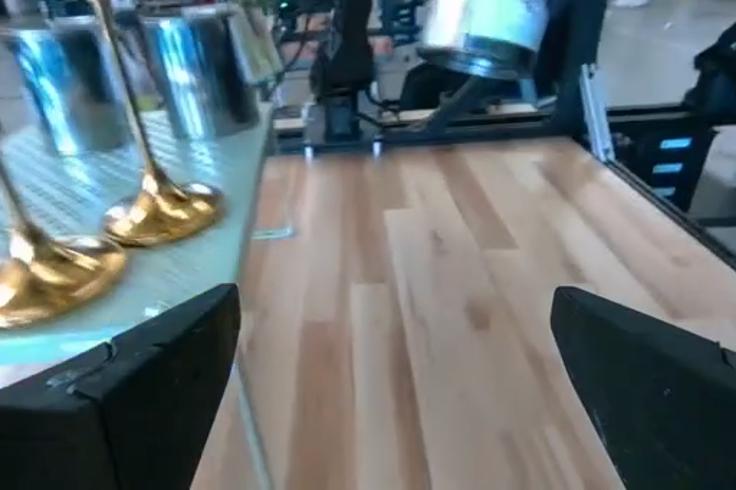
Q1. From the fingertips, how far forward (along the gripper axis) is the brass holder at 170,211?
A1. Close to 142 mm.

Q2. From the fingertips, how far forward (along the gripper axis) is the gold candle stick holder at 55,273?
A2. Close to 88 mm.

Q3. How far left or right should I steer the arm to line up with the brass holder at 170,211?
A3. For the brass holder at 170,211: 111 mm left.

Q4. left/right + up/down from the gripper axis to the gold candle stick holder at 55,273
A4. Move the gripper 143 mm left and 30 mm down.

